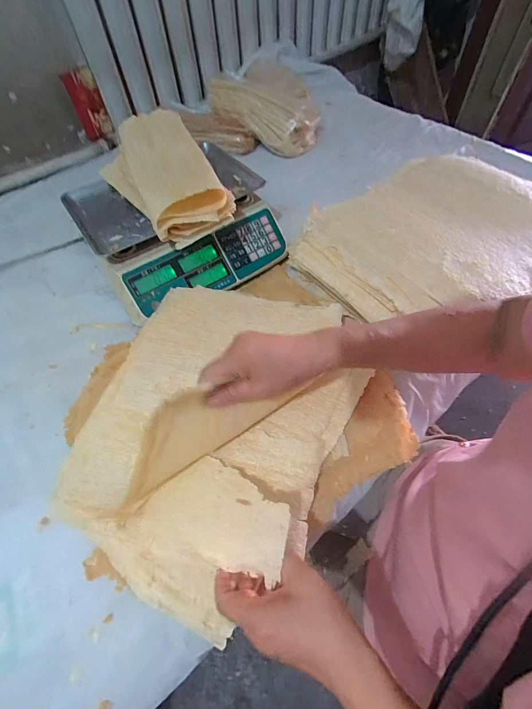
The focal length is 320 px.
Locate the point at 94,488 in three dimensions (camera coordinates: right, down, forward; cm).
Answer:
(-20.4, 15.9, 38.5)

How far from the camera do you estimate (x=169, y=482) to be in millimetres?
371

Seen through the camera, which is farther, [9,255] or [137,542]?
[9,255]

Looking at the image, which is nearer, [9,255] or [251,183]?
[251,183]

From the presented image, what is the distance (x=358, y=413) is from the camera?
428 millimetres

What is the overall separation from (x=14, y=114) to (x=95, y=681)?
3.864 ft

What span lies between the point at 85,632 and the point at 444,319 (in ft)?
1.67

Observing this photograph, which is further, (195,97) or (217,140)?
(195,97)

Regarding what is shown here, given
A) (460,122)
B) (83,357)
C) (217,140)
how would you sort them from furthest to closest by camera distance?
(460,122) → (217,140) → (83,357)

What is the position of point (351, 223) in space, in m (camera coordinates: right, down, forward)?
(0.144, -0.222, 0.548)

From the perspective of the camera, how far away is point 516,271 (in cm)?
47.4

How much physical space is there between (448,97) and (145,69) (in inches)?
75.05

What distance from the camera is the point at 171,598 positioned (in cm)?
34.1

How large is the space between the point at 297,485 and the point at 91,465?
0.26 metres

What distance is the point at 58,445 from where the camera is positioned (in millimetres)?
477

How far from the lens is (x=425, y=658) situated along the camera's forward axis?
0.30m

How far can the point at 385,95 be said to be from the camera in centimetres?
156.7

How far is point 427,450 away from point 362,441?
15.1 cm

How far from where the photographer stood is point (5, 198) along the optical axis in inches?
31.19

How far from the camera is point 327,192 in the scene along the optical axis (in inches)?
30.69

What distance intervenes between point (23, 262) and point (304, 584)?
78.5cm

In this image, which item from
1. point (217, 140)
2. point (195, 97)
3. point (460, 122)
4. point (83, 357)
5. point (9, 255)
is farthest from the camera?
point (460, 122)

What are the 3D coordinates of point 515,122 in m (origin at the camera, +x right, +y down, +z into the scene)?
(1.080, -1.005, 1.404)
